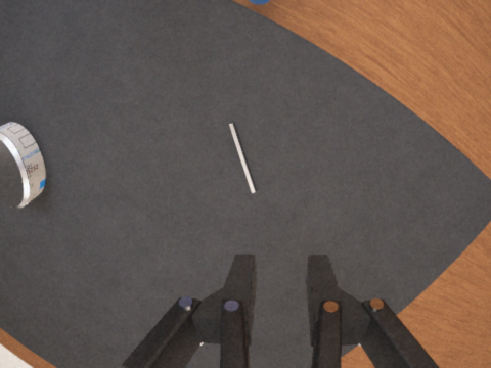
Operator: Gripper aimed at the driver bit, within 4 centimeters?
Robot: yes
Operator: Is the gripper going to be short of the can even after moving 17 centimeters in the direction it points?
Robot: no
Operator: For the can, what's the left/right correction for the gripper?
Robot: 24.6 centimeters left
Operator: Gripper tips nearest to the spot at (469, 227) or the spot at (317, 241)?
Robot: the spot at (317, 241)
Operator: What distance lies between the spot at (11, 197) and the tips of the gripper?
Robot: 28.4 centimeters
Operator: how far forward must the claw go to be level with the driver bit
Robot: 11.1 centimeters
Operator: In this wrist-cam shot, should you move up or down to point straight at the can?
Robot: up
